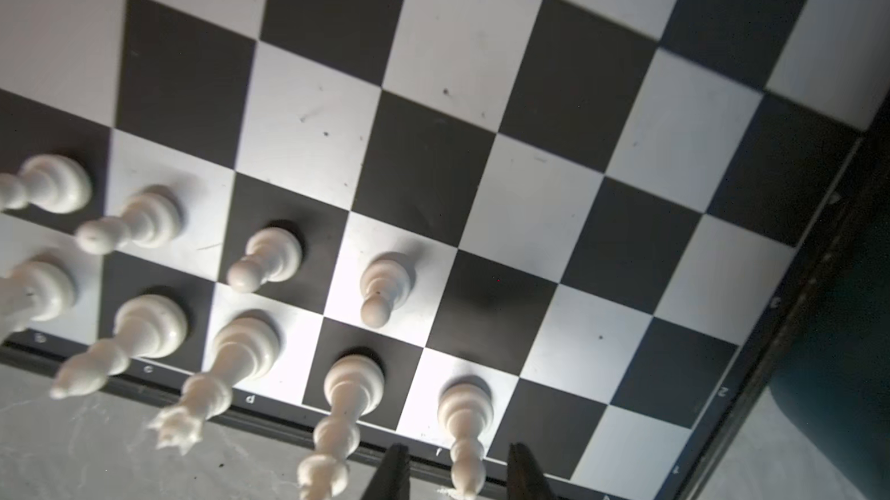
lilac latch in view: 0
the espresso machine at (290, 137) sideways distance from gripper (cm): can't see any espresso machine
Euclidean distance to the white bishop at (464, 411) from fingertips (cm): 3.5
